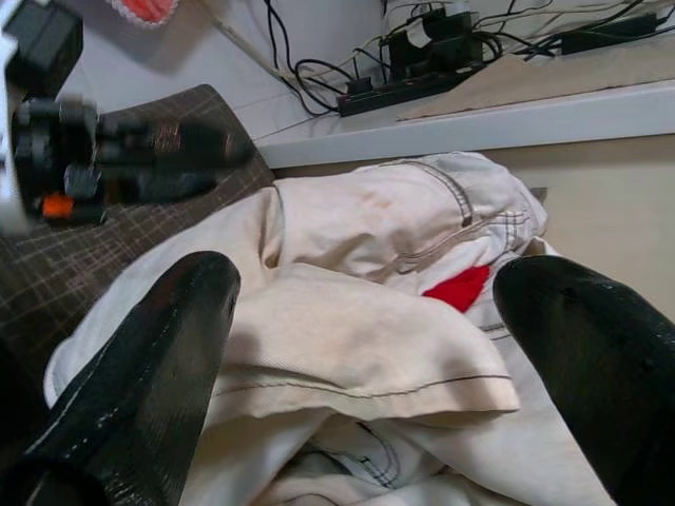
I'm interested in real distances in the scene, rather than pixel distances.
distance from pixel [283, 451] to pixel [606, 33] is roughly 81.0 cm
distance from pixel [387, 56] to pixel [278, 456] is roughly 85.2 cm
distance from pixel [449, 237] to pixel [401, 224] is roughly 4.1 cm
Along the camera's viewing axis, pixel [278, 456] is 18.9 cm out.
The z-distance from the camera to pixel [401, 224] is 25.7 cm.
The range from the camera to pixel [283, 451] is 18.8 cm.
